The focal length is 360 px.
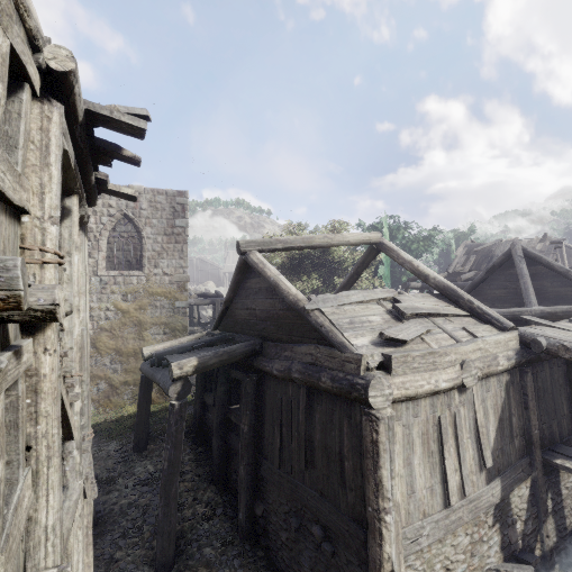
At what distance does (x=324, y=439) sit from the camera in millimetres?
7180

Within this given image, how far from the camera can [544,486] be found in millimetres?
8311

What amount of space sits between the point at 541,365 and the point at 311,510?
668 centimetres

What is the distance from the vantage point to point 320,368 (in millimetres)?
7441

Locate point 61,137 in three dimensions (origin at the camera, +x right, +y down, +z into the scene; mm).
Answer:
(-2631, -1766, 4385)

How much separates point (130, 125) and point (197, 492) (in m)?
10.3

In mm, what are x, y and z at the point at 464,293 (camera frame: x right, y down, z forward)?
(4970, 205, 9593)

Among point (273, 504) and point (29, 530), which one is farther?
point (273, 504)

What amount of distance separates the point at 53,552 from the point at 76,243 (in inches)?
169

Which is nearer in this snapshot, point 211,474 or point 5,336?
point 5,336

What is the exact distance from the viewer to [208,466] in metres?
12.4

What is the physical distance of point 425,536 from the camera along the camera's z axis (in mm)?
6392

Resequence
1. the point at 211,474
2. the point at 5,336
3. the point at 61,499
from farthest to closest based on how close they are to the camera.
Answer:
the point at 211,474 > the point at 61,499 > the point at 5,336

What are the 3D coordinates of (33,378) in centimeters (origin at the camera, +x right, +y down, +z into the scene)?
(-256, 93, 397)

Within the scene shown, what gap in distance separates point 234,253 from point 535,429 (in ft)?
194

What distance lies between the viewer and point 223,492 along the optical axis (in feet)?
36.7

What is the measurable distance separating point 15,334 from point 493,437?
28.5ft

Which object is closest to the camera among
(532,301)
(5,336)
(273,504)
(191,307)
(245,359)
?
(5,336)

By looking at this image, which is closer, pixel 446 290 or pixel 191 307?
pixel 446 290

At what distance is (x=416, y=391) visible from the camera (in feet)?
21.5

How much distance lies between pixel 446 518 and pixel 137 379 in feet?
49.4

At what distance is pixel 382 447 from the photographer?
5.93 metres

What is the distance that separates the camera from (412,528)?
6283mm
